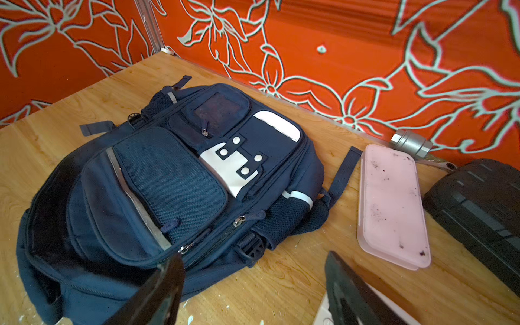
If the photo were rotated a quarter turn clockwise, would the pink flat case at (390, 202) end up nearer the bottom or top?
bottom
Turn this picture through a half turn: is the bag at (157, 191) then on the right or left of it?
right
